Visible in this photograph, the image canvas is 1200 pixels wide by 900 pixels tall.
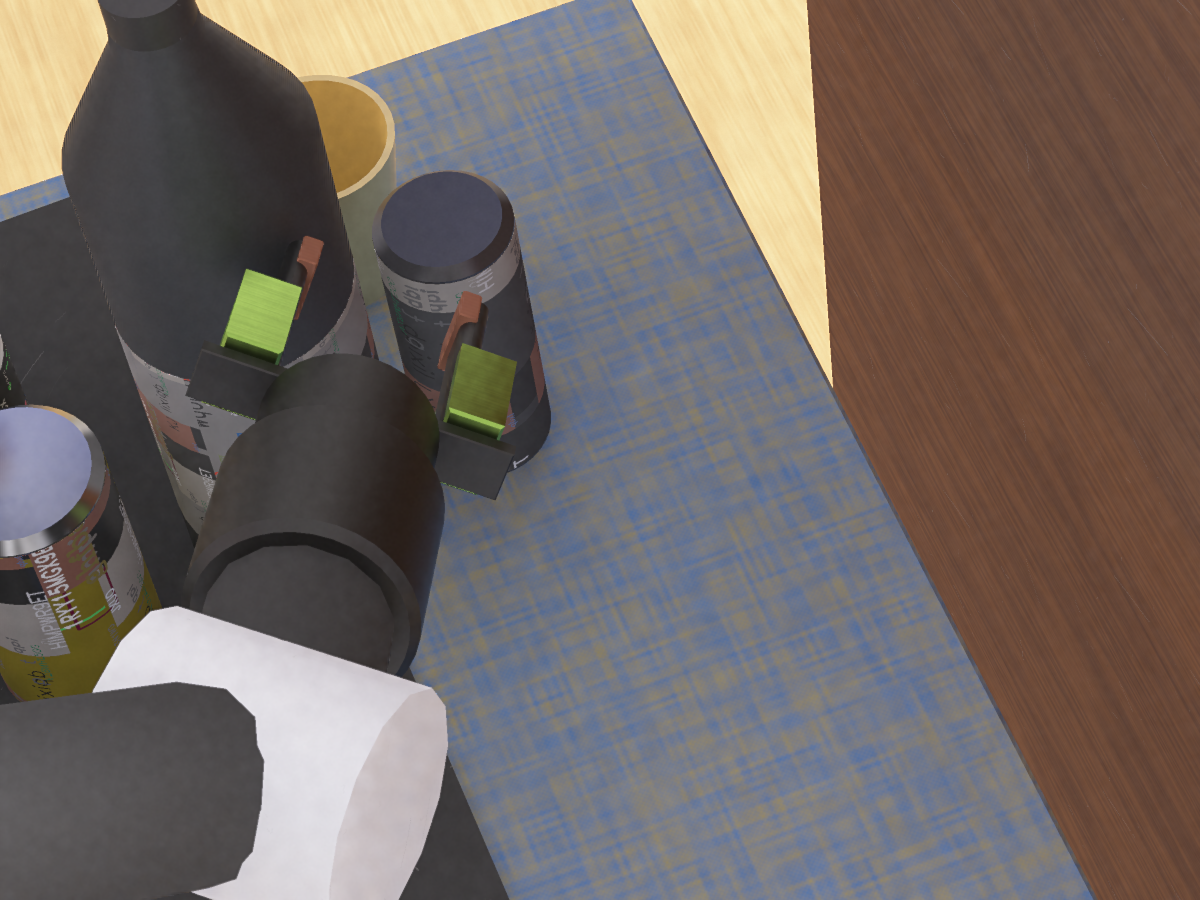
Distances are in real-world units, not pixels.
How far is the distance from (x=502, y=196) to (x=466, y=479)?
0.634ft

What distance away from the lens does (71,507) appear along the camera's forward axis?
1.196m

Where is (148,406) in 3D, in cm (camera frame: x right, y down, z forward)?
(-16.3, -1.6, 122.4)

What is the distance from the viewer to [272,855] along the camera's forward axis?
89.4cm

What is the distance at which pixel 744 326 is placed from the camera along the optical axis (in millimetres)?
1369

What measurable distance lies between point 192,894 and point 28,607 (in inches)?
4.82

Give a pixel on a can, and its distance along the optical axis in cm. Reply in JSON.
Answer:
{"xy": [62, 557], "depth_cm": 120.1}

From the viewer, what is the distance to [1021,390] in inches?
56.00

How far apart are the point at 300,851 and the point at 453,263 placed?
383 millimetres

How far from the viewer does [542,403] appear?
1.325 m

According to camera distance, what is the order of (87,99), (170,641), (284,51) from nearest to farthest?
(170,641) < (87,99) < (284,51)

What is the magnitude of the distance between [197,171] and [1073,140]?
328mm

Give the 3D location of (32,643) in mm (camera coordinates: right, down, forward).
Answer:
(-208, 71, 1239)

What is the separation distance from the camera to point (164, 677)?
91.0 cm

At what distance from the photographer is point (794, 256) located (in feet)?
7.172

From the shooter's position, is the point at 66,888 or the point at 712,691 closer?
the point at 66,888

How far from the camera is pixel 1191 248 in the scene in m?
1.140
